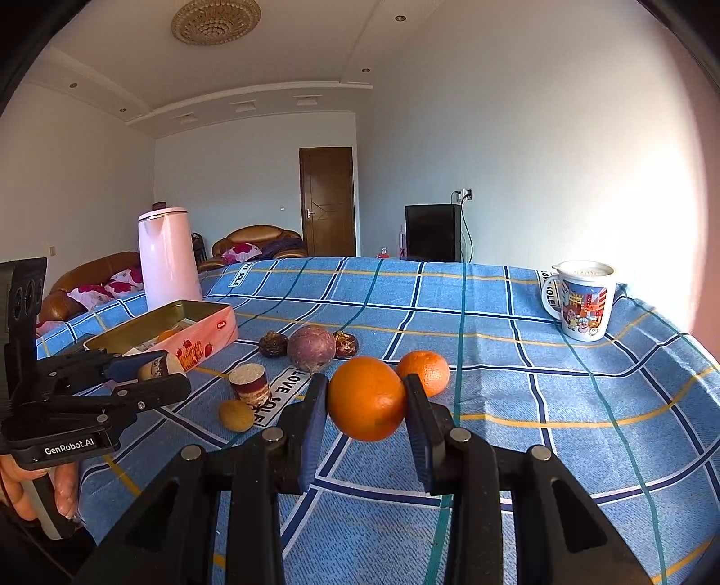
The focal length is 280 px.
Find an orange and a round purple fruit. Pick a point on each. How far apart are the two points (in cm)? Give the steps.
Orange: pixel (367, 398), depth ~ 10.1 cm
Round purple fruit: pixel (312, 349), depth ~ 25.2 cm
Offset in the image plane ~ 4.9 cm
Depth offset = 25.2 - 10.1 = 15.1 cm
Distance = sqrt(offset in the image plane**2 + depth offset**2) = sqrt(4.9**2 + 15.1**2) = 15.9 cm
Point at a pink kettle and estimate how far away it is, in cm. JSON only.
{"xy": [168, 257], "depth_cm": 44.9}
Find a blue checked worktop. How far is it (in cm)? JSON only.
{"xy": [563, 405], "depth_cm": 18.6}
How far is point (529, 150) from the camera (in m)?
1.020
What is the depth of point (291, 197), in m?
4.067
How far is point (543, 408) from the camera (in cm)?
18.8
